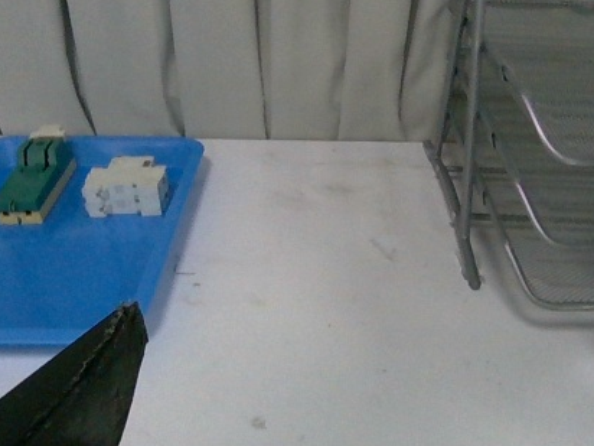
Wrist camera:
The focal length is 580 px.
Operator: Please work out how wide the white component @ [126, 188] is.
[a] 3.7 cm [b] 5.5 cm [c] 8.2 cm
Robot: c
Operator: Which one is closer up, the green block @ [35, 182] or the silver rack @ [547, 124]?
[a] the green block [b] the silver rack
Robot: b
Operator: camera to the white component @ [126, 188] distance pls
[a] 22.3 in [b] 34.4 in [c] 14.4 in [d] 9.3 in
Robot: a
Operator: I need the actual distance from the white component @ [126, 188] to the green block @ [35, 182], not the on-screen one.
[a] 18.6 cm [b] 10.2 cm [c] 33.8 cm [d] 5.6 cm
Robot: b
